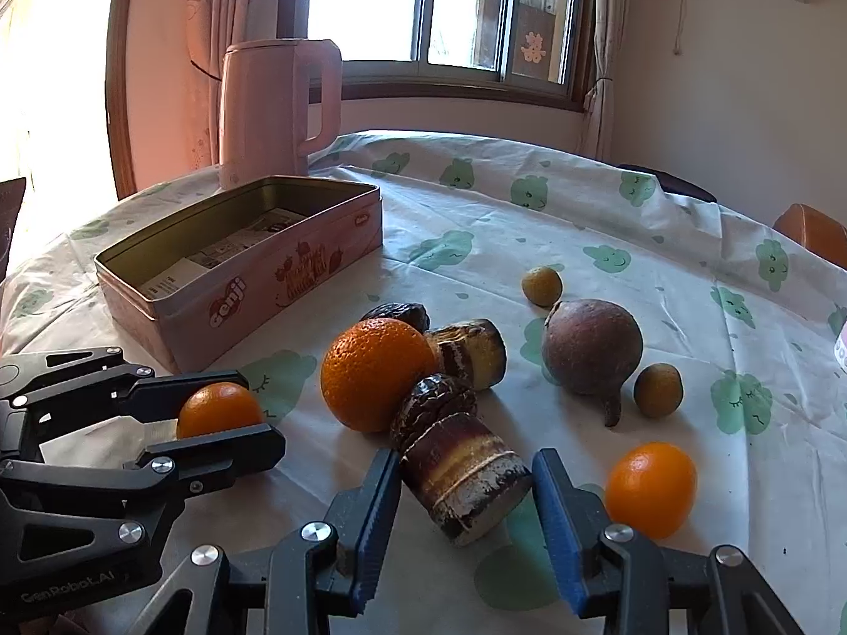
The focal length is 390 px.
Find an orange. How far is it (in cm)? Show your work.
Location: (377, 361)
Edge pixels: (335, 416), (410, 325)
Apparent size = sqrt((410 - 335)^2 + (416 - 325)^2) = 118 px
Real size: about 4.4 cm
Depth = focal length * real size / apparent size = 390 * 4.4 / 118 = 14.5 cm
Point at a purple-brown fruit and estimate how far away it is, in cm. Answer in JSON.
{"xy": [592, 341], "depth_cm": 15.9}
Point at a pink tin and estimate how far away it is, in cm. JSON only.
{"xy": [189, 285], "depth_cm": 15.2}
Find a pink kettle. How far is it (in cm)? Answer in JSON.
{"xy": [265, 75], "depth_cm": 33.9}
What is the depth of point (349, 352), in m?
0.134
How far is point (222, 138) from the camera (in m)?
0.392
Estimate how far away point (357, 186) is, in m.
0.284
